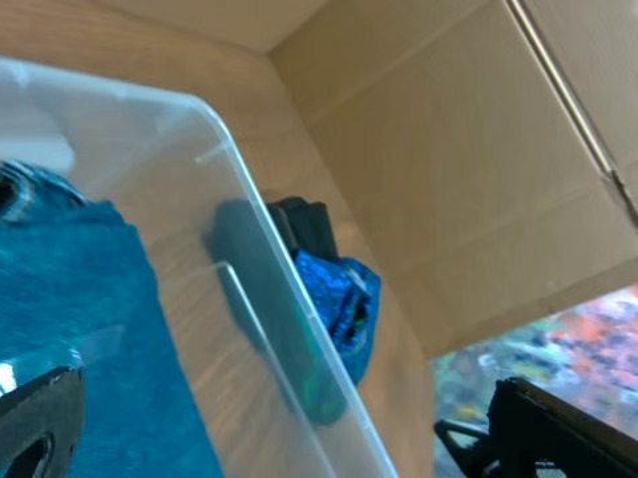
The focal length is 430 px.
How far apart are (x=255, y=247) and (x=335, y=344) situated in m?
0.201

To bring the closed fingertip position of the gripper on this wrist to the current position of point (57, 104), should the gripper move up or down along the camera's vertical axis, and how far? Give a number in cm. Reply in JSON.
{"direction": "up", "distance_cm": 9.0}

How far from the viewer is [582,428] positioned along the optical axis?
72 mm

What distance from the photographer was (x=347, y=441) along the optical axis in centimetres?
28.0

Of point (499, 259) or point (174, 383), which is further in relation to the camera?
point (499, 259)

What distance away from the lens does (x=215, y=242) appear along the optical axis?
284 millimetres

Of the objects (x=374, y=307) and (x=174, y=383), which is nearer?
(x=174, y=383)

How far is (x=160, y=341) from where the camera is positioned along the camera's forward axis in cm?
22.7

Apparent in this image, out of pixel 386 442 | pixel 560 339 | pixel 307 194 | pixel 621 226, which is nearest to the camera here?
pixel 386 442

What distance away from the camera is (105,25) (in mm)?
441

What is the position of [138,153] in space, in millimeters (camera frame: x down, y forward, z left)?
(-53, 261, 112)

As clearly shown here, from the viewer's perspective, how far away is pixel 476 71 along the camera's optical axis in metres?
0.827

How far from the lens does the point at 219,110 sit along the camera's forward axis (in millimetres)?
598

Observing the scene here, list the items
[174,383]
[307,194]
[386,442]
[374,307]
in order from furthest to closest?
[307,194]
[386,442]
[374,307]
[174,383]

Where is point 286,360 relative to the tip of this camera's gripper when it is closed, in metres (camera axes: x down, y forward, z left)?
(0.046, 0.187, 0.015)

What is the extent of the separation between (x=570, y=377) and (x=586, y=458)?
1020 millimetres

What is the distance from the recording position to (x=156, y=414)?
0.208 metres

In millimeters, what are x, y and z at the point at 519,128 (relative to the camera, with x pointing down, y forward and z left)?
(-208, 832, -374)

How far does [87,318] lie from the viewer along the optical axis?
0.570 ft

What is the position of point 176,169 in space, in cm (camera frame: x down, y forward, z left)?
(-4.6, 27.7, 9.4)

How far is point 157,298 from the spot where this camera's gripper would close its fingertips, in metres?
0.164

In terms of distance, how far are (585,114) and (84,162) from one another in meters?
0.851

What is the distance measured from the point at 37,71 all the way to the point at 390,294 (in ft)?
2.843

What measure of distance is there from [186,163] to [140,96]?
0.070 m

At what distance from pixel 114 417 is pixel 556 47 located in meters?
0.894

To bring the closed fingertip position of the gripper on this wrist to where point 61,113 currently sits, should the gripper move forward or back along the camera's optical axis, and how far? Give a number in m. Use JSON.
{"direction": "forward", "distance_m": 0.083}

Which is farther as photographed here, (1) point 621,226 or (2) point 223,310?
(1) point 621,226
